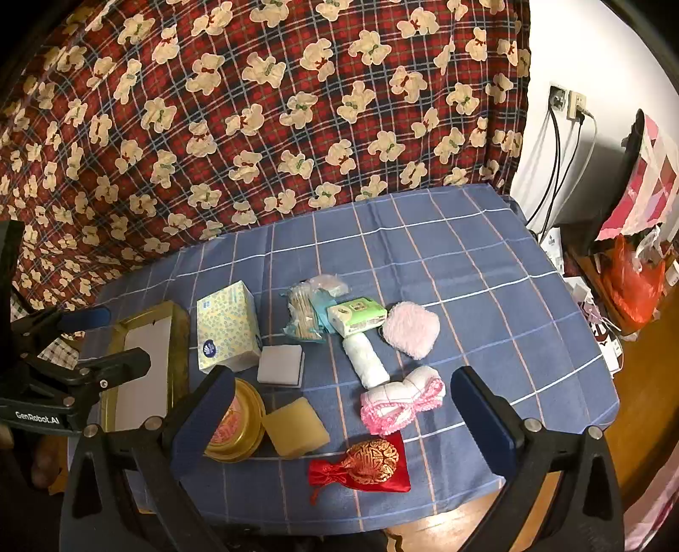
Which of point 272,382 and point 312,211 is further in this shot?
point 312,211

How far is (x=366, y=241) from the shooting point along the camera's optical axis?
19.22 inches

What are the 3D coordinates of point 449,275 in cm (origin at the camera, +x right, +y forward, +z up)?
(18.0, 41.5, 2.8)

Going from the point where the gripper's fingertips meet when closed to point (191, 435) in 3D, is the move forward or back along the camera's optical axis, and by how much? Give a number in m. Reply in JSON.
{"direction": "back", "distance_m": 0.061}

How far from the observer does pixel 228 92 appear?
309 mm

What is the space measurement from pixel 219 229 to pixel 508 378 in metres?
0.643

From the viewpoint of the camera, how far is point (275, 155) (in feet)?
1.445

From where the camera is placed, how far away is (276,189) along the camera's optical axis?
514 mm

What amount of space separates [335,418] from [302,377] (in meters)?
0.075

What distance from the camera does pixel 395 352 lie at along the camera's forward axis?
0.353 m

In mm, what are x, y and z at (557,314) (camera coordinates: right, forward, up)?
(366, 332, -37)

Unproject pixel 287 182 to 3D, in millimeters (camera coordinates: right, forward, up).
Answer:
(-115, 506, 229)

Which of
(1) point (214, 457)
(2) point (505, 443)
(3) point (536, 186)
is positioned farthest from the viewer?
(3) point (536, 186)

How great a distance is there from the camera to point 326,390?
335 millimetres

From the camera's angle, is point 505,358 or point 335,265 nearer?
point 505,358

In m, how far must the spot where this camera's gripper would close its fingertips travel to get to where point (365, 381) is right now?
0.202

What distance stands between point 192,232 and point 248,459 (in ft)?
1.629

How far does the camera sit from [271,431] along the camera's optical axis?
0.272m

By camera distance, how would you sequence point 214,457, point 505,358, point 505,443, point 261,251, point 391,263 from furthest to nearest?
1. point 261,251
2. point 391,263
3. point 505,358
4. point 214,457
5. point 505,443

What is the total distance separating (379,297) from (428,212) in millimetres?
242

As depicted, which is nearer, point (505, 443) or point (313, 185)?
point (505, 443)

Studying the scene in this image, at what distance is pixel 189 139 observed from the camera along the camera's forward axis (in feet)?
1.151

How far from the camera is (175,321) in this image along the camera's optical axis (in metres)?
0.386

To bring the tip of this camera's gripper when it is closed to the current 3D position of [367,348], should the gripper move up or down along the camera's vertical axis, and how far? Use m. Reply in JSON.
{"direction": "down", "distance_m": 0.038}

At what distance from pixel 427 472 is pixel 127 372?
1.050 ft

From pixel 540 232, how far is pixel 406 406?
0.815 metres

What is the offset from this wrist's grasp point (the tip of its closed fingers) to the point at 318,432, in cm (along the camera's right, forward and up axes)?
(-2.9, 14.1, -12.5)
